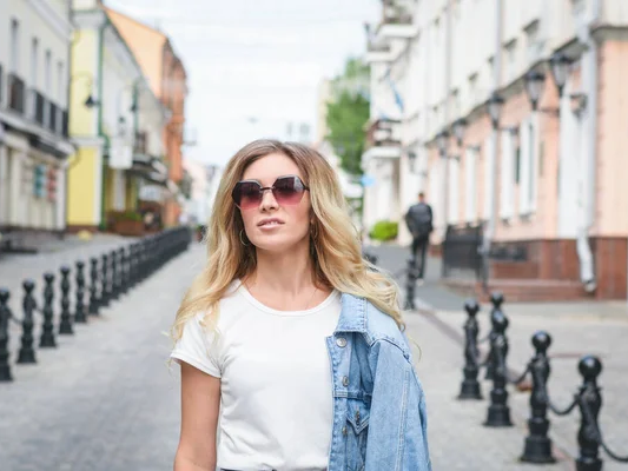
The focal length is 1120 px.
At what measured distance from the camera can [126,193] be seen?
2248 inches

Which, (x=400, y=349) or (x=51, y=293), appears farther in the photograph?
(x=51, y=293)

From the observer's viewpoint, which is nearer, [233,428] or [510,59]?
[233,428]

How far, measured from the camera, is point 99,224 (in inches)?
1772

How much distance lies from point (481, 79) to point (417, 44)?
12.5 metres

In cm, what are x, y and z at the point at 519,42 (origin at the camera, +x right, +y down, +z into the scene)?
(464, -436, 2536)

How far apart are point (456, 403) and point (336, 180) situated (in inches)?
254

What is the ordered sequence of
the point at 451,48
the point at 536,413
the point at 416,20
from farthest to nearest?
the point at 416,20
the point at 451,48
the point at 536,413

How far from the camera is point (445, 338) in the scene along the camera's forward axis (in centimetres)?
1341

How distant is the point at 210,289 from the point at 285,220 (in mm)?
258

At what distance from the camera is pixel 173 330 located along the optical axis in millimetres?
2885

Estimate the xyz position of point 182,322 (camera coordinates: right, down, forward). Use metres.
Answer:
(-0.33, 0.22, 2.82)

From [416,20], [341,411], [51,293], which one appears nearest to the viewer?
[341,411]

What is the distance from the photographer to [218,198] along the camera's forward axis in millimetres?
3013

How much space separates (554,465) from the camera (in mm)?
6896

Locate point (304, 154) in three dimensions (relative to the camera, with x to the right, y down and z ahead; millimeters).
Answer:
(-24, -208, 2889)

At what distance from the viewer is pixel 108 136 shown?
48.5 m

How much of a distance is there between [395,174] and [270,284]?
45477 millimetres

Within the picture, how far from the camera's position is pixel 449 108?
33.7 metres

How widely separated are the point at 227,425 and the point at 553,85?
20989mm

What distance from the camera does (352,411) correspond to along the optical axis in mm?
2678

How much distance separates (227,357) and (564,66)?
1660 cm

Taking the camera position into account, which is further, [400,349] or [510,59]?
[510,59]
